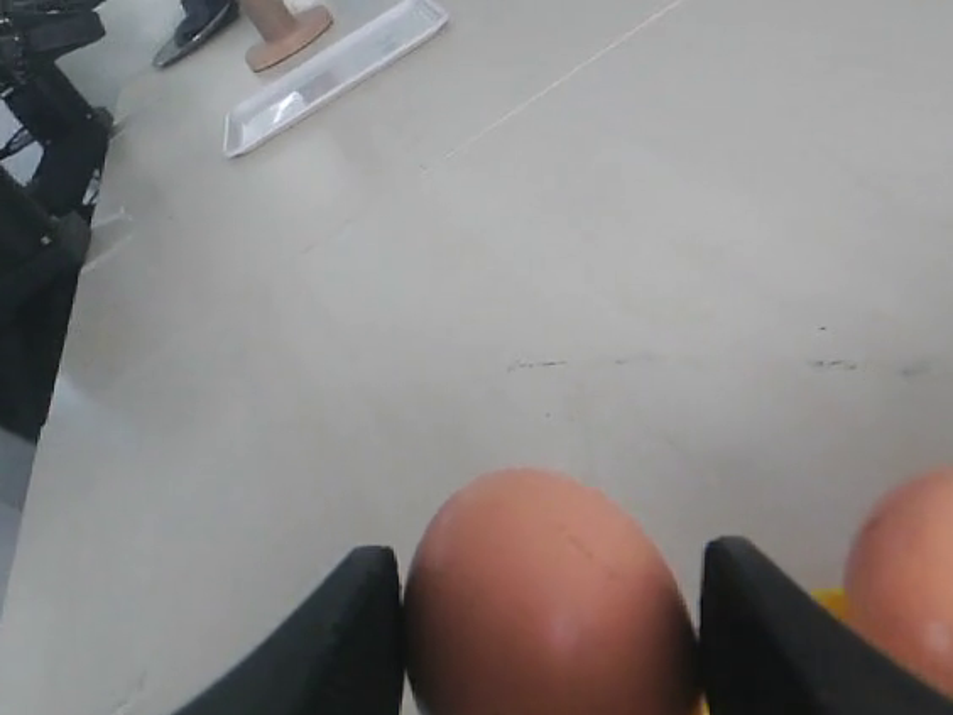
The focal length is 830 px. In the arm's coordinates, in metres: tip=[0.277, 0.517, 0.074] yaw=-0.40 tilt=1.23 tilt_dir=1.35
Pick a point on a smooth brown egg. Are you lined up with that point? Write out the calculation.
Smooth brown egg: at (541, 678)
Where the gripper would land if lowered straight down: (548, 606)
Error right in the picture ≈ 0.004 m
Error up in the picture ≈ -0.017 m
Picture right, in the arm's axes = (cos(yaw), sin(yaw)) = (cos(-0.40), sin(-0.40)) = (0.921, -0.389)
Picture up, in the arm's axes = (-sin(yaw), cos(yaw)) = (0.389, 0.921)
Move = error right · picture right + error up · picture up = 0.004 · (0.921, -0.389) + (-0.017) · (0.389, 0.921) = (-0.003, -0.017) m
Target = tip + move = (0.277, 0.517) + (-0.003, -0.017) = (0.274, 0.500) m
Distance to move = √((-0.003)² + (-0.017)²) = 0.017 m
Lined up (within 0.02 m)? 0.017 < 0.02, so yes
